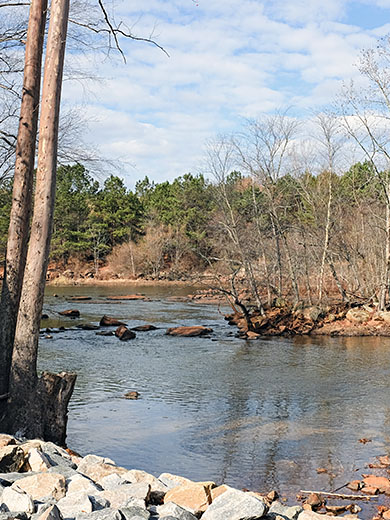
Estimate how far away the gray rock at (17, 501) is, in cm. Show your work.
Edge pixels: (0, 499), (34, 506)
True span ≈ 24.3 cm
Span in the image = √((34 − 0)² + (506 − 499)²) = 35 px
Focal length ≈ 660 px
Depth = focal length × true span / span in the image = 660 × 24.3 / 35 = 458.2 cm
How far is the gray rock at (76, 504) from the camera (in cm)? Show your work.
Edge pixels: (59, 512), (90, 499)
True span ≈ 22.9 cm
Span in the image = √((90 − 59)² + (512 − 499)²) = 34 px
Depth = focal length × true span / span in the image = 660 × 22.9 / 34 = 444.5 cm
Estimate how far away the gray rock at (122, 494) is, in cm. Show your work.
Edge pixels: (101, 496), (149, 494)
True span ≈ 36.2 cm
Span in the image = √((149 − 101)² + (496 − 494)²) = 48 px
Depth = focal length × true span / span in the image = 660 × 36.2 / 48 = 497.8 cm
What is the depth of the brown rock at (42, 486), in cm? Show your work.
Edge pixels: (12, 486), (66, 486)
True span ≈ 40.5 cm
Span in the image = 66 − 12 = 54 px
Depth = focal length × true span / span in the image = 660 × 40.5 / 54 = 495.0 cm
